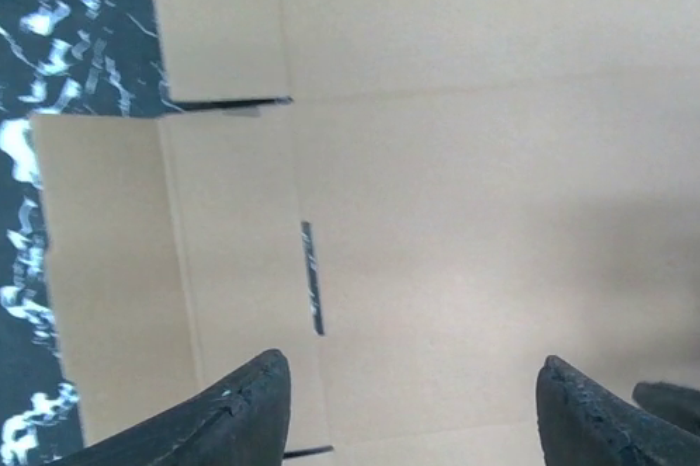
Input: In which lateral direction, left or right, does the cardboard at pixel 533,135 sit relative to the gripper?
[1] left
[2] right
Output: 2
Input: How far back from the lens is the cardboard at pixel 533,135?
[1] 569 millimetres
[2] 1011 millimetres
[3] 321 millimetres
Output: 3
